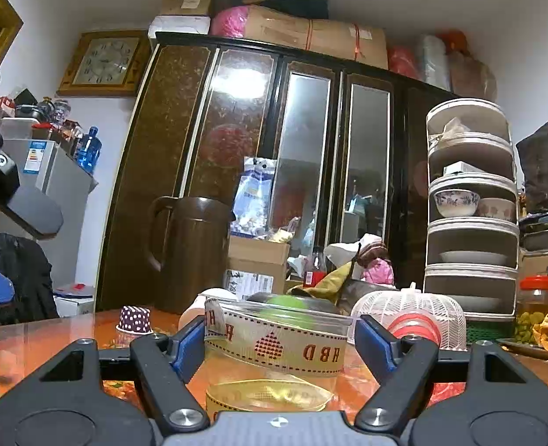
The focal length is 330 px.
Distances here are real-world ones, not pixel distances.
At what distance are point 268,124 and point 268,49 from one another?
431mm

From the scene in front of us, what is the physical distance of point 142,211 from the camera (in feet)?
4.168

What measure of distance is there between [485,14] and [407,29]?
1.781ft

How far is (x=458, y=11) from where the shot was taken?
1.438 metres

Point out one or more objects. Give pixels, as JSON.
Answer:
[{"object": "clear plastic cup", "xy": [277, 358]}]

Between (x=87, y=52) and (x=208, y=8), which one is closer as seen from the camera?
(x=208, y=8)

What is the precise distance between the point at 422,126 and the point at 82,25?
2.463 m

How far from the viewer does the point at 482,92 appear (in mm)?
1521

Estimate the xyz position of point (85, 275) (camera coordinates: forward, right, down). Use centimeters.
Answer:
(162.4, -108.1, 28.0)

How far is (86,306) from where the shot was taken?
1.134 meters

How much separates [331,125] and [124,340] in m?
1.337

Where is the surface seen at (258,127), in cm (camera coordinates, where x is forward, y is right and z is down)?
(139.6, -7.0, -42.0)

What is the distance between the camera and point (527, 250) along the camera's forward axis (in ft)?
2.853

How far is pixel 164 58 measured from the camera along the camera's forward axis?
1403 millimetres

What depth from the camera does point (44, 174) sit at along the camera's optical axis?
3.847 ft

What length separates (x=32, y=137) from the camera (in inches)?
46.90

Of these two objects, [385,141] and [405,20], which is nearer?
[385,141]

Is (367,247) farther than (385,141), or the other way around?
(385,141)
